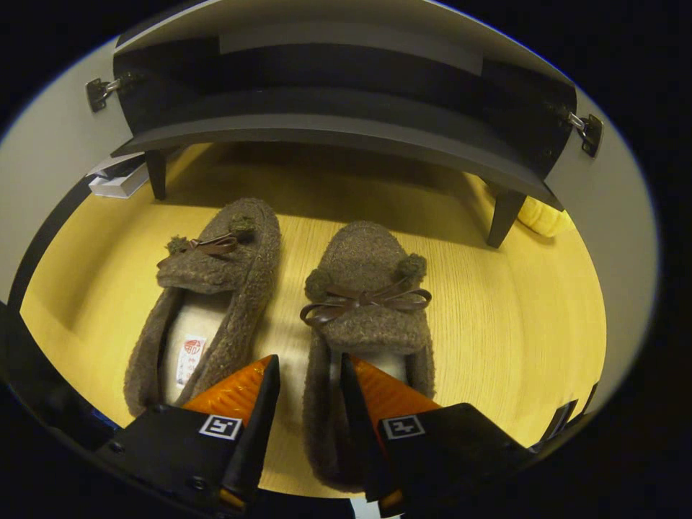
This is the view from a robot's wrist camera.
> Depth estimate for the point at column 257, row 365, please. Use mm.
118
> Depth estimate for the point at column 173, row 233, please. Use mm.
193
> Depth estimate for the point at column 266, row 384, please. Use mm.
98
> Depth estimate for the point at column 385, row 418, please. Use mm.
73
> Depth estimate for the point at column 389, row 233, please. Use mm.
177
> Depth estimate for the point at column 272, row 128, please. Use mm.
134
